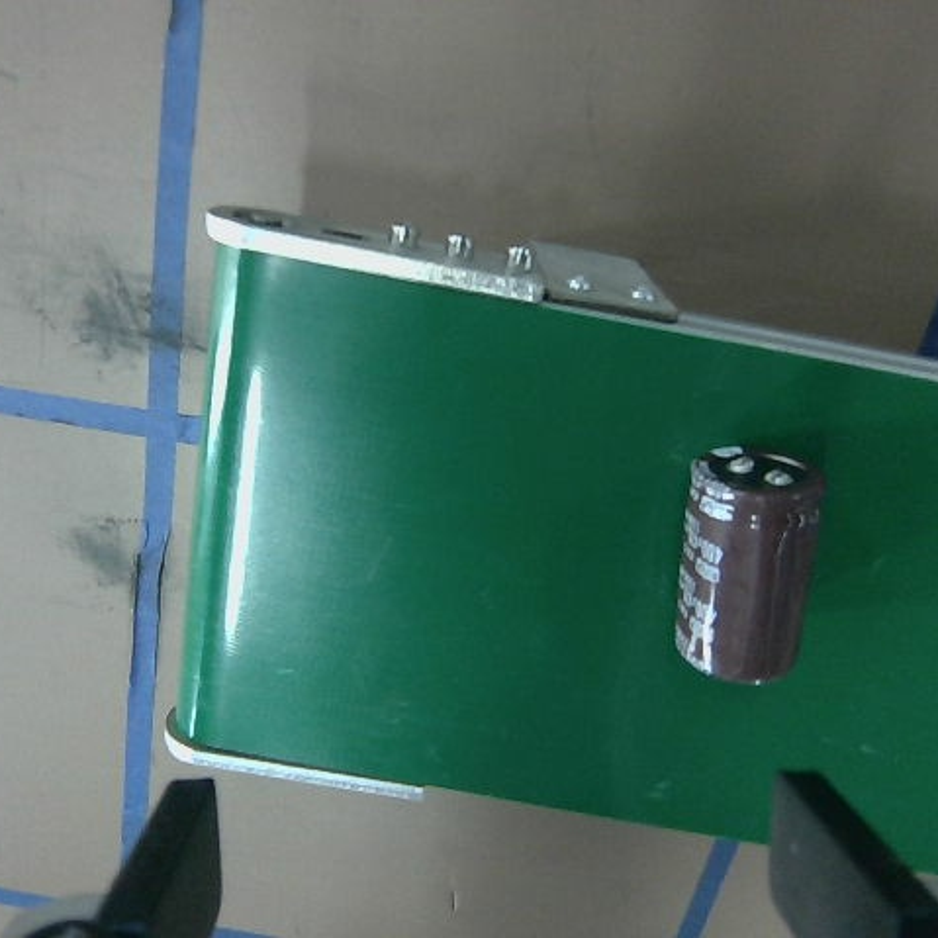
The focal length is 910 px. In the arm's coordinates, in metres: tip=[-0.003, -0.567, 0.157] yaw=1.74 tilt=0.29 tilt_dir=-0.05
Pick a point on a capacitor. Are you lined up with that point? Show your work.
Capacitor: pixel (752, 506)
Going straight down, the gripper lands at: (483, 557)
Gap right in the picture ≈ 0.061 m
Gap up in the picture ≈ 0.027 m
Picture right, in the arm's axes = (cos(yaw), sin(yaw)) = (cos(1.74), sin(1.74)) = (-0.168, 0.986)
Picture up, in the arm's axes = (-sin(yaw), cos(yaw)) = (-0.986, -0.168)
Move = gap right * picture right + gap up * picture up = 0.061 * (-0.168, 0.986) + 0.027 * (-0.986, -0.168) = (-0.037, 0.056) m
New position = tip + move = (-0.003, -0.567) + (-0.037, 0.056) = (-0.040, -0.511) m
Distance to move = sqrt((-0.037)^2 + 0.056^2) = 0.067 m
Lined up (within 0.02 m)? 0.067 >= 0.02, so no
